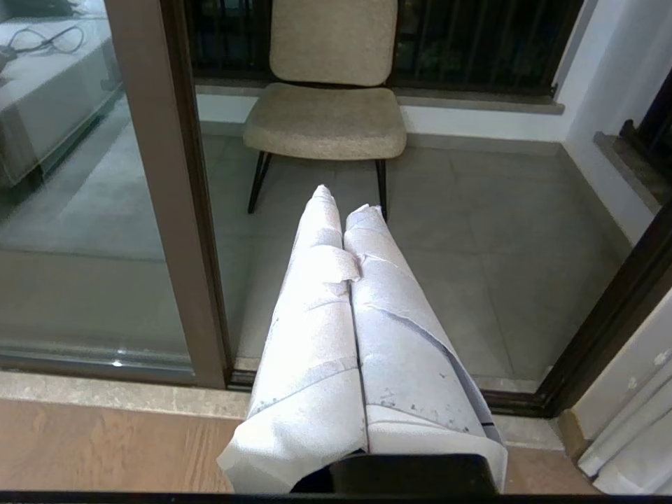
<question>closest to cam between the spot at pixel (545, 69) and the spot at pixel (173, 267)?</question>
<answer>The spot at pixel (173, 267) is in front.</answer>
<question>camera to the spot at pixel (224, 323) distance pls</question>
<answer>It's about 1.24 m away.</answer>
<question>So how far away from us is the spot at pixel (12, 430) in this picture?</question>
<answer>Estimated at 1.20 m.</answer>
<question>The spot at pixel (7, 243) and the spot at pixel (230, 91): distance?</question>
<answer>Roughly 1.56 m in a straight line.</answer>
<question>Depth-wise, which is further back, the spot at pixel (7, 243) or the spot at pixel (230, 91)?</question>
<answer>The spot at pixel (230, 91), it's more distant.</answer>
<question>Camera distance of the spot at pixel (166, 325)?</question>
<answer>Roughly 1.24 m from the viewpoint.</answer>
